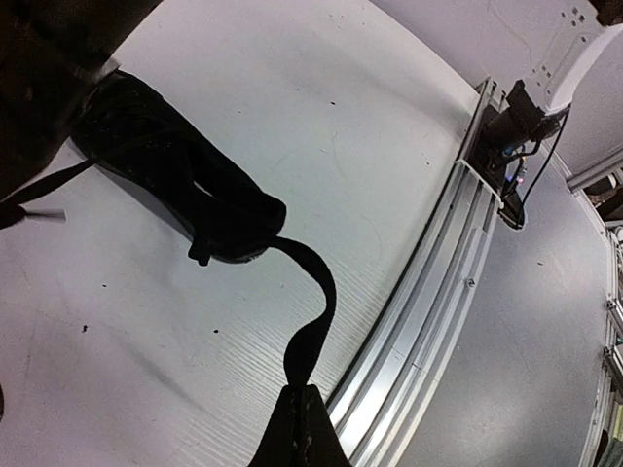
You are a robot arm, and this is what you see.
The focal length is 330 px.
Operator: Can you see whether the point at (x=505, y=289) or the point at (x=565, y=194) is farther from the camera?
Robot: I'd go with the point at (x=565, y=194).
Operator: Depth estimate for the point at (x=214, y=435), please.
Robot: 0.217 m from the camera.
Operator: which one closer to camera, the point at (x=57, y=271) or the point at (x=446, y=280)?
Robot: The point at (x=57, y=271) is in front.
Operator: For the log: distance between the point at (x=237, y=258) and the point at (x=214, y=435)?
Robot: Around 0.144 m, point to point.
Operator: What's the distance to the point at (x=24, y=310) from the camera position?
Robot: Its depth is about 0.193 m.
